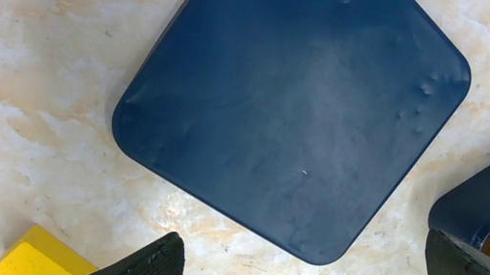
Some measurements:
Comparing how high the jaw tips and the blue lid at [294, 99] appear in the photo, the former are lower.
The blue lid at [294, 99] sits 139 mm from the gripper's fingertips.
